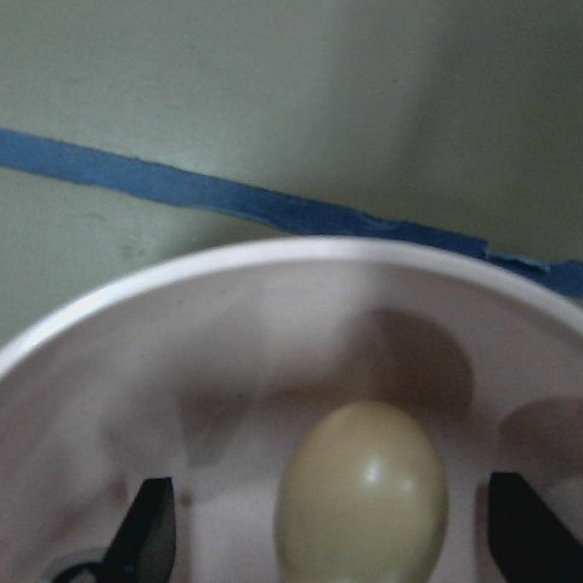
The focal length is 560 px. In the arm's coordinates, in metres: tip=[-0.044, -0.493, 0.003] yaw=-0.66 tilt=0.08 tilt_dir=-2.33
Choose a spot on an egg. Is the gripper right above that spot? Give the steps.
Egg: at (362, 497)
Spot straight below the gripper: (327, 495)
Gap right in the picture ≈ 0.007 m
Gap up in the picture ≈ 0.016 m
Picture right, in the arm's axes = (cos(yaw), sin(yaw)) = (cos(-0.66), sin(-0.66)) = (0.790, -0.613)
Picture up, in the arm's axes = (-sin(yaw), cos(yaw)) = (0.613, 0.790)
Move = gap right × picture right + gap up × picture up = 0.007 × (0.790, -0.613) + 0.016 × (0.613, 0.790) = (0.015, 0.008) m
Goal = tip + move = (-0.044, -0.493) + (0.015, 0.008) = (-0.029, -0.485) m
Length of the move = √(0.015² + 0.008²) = 0.017 m
Lined up (within 0.02 m)? 0.017 < 0.02, so yes
